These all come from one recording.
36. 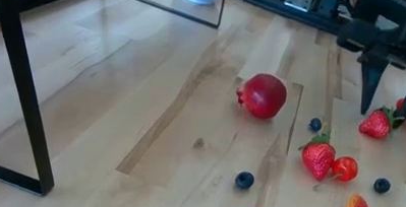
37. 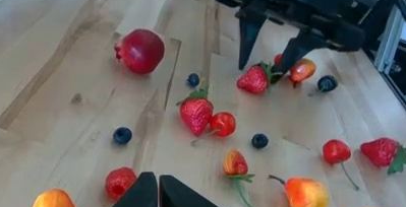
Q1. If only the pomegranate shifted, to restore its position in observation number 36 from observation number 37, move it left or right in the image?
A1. right

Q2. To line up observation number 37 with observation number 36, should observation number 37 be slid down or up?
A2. down

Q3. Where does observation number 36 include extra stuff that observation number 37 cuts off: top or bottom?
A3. top

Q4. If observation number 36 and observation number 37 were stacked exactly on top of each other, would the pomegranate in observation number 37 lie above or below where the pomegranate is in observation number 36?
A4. above

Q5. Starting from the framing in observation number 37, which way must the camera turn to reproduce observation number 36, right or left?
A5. left

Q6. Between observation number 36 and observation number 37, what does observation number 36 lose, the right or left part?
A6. right

